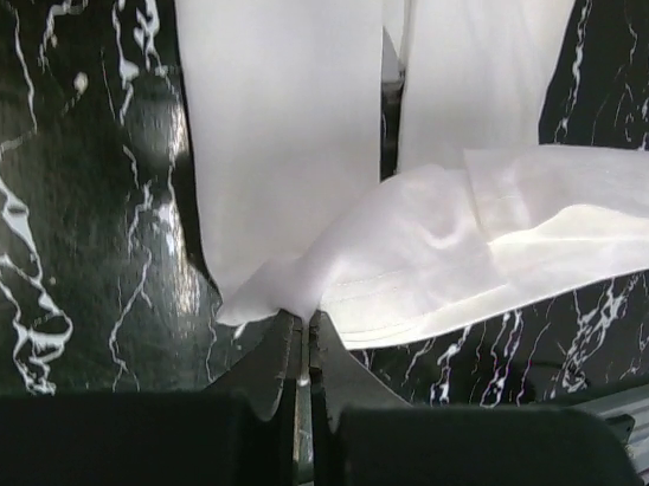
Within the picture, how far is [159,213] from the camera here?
0.236m

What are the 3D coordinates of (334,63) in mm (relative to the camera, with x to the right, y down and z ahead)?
(5, -95, 247)

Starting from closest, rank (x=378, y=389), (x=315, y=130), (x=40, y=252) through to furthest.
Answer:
(x=378, y=389)
(x=40, y=252)
(x=315, y=130)

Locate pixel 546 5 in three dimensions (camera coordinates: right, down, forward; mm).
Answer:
(138, -148, 294)

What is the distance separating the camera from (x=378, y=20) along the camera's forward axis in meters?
0.250

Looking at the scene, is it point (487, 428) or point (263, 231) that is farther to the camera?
point (263, 231)

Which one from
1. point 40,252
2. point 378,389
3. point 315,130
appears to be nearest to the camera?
point 378,389

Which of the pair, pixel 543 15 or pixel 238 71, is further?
pixel 543 15

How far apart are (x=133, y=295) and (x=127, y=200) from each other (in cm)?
5.2

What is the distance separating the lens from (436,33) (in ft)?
0.874

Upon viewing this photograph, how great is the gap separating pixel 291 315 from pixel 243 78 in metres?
0.144

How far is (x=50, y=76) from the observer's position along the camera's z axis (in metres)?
0.198

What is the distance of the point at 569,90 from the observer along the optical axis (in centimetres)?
33.2

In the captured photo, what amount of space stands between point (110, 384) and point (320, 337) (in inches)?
7.68

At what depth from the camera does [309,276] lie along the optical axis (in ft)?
0.497

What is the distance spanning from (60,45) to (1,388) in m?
0.172

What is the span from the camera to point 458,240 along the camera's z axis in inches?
7.09

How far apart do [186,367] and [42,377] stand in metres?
0.076

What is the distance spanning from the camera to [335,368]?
0.091 m

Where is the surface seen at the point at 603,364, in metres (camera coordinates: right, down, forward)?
(0.290, 0.127, 0.479)

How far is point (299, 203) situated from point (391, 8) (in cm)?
11.5

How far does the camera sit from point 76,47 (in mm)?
199

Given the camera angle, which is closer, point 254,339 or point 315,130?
point 315,130
